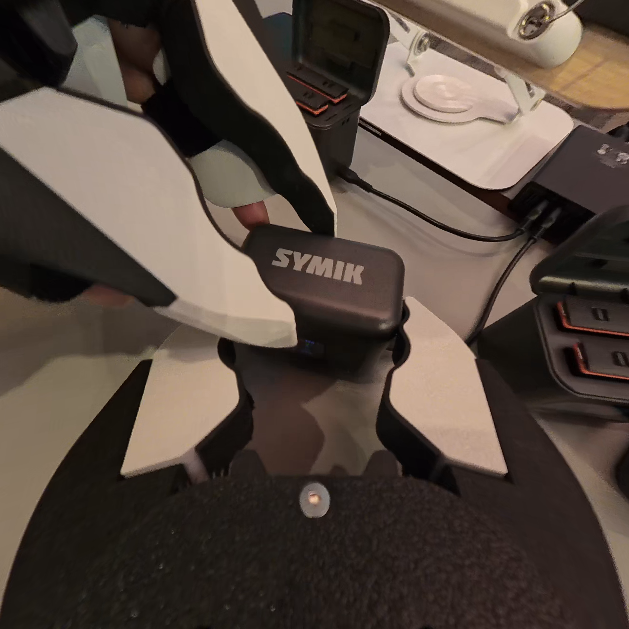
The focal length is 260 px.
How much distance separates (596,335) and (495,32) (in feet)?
0.477

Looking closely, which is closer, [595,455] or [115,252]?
[115,252]

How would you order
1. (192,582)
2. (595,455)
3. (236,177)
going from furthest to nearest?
1. (595,455)
2. (236,177)
3. (192,582)

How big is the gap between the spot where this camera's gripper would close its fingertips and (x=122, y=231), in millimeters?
99

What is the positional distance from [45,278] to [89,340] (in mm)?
129

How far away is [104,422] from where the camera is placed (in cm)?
6.7

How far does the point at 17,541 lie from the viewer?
0.118 m

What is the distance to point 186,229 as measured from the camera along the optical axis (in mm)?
64

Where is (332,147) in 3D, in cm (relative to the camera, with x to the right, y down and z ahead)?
(1.3, -11.9, 18.9)

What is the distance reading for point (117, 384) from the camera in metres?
0.148

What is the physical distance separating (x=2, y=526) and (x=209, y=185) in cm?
18.1

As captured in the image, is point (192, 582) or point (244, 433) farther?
point (244, 433)

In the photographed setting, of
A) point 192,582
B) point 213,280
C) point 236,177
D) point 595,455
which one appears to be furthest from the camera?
point 595,455

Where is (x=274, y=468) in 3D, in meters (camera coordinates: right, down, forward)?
(-0.020, 0.078, 0.133)

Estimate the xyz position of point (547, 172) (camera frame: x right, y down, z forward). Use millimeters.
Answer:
(171, -104, 194)

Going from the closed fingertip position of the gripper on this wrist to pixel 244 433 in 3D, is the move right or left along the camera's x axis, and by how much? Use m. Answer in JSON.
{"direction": "left", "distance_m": 0.020}

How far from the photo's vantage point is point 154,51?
8.0 centimetres

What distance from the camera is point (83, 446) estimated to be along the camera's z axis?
62 mm

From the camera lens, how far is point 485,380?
0.079m

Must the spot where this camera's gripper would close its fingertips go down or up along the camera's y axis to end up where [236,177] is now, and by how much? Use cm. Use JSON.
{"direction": "up", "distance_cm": 5.0}

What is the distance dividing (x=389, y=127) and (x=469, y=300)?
18.6cm

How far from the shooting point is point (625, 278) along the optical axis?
124 mm

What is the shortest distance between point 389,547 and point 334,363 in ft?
0.302

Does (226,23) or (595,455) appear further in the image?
(595,455)

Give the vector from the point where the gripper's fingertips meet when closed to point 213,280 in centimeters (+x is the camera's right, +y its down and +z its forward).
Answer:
(-2.7, 0.0, -7.4)

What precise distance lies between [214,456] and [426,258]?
18.0 centimetres

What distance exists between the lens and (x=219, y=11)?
0.072 meters
